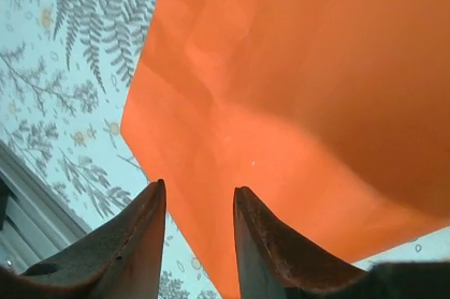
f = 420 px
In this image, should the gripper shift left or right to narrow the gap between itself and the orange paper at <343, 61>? Right.
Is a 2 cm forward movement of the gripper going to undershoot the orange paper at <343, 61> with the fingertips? Yep.
